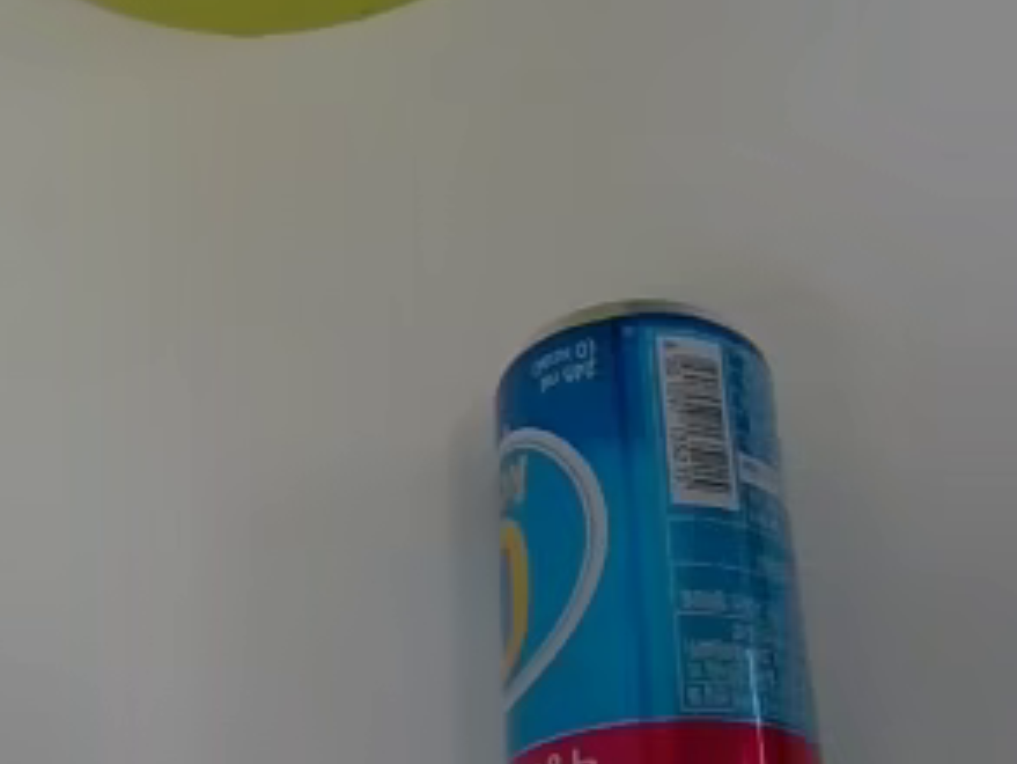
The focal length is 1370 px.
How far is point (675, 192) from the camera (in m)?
0.317
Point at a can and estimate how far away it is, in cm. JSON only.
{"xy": [661, 710], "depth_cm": 21.2}
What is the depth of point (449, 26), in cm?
34.4
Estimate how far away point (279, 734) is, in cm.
26.3
